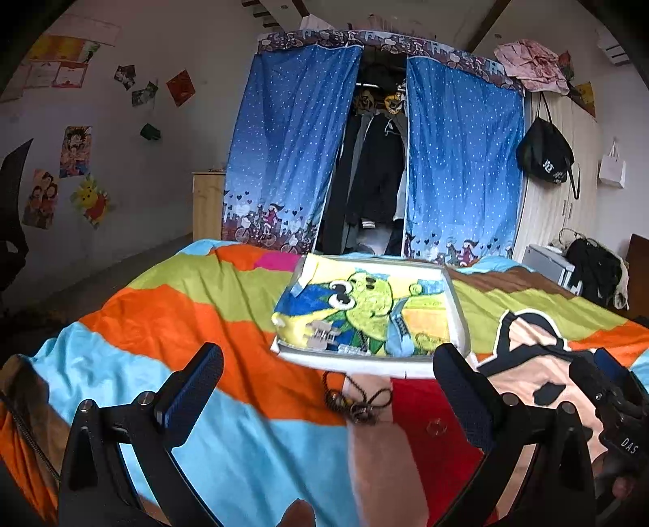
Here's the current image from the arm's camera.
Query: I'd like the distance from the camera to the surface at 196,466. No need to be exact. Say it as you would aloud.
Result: Eighteen centimetres
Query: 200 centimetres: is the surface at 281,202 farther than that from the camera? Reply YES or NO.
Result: NO
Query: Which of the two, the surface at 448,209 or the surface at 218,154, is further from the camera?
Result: The surface at 218,154
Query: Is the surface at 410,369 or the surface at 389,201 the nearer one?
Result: The surface at 410,369
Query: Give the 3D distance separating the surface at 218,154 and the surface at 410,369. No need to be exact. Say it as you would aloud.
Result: Two hundred ninety-four centimetres
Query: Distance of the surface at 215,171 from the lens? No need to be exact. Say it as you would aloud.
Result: One hundred forty-eight centimetres
